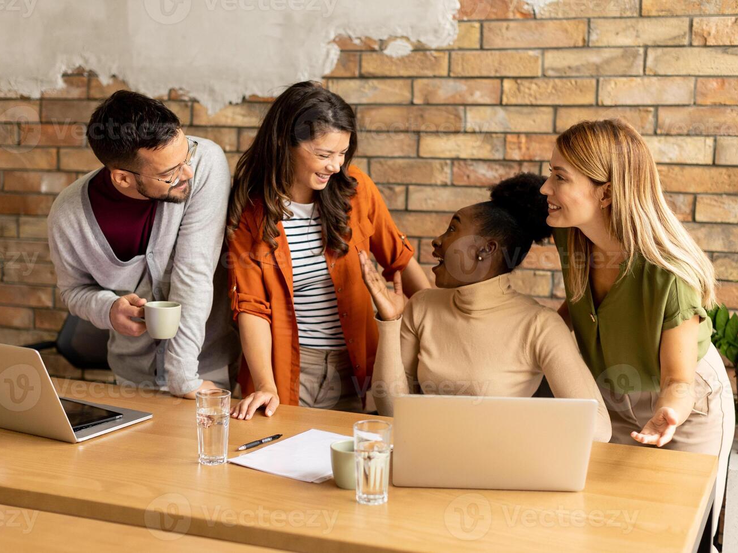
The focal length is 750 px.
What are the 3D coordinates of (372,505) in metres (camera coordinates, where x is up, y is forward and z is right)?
(-0.36, 1.17, 0.01)

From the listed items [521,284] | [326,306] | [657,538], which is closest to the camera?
[657,538]

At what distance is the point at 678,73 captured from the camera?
2281 millimetres

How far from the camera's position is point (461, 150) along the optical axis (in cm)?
249

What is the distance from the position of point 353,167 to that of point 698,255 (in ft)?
2.98

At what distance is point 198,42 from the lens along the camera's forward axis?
2697 mm

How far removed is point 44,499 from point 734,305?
6.67ft

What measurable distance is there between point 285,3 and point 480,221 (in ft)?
4.16

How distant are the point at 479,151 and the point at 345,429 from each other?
1265mm

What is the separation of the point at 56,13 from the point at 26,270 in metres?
1.01

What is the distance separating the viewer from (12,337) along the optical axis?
302 centimetres

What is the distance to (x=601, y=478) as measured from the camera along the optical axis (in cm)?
128

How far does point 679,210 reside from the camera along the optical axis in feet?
7.70

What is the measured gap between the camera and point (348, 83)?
8.41 feet

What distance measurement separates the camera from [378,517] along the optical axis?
1128 mm

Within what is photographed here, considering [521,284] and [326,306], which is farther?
[521,284]

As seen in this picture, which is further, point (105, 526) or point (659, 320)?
point (659, 320)

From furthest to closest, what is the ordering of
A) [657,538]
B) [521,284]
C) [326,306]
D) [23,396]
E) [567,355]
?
[521,284] > [326,306] > [567,355] > [23,396] > [657,538]

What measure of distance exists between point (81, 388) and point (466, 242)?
0.99 meters

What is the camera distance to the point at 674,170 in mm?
2332

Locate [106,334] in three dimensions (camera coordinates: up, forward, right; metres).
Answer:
(-0.21, 2.66, -0.94)

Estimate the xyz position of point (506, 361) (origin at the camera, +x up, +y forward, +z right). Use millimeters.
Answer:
(-201, 1755, 321)

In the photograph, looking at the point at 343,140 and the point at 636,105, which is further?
the point at 636,105
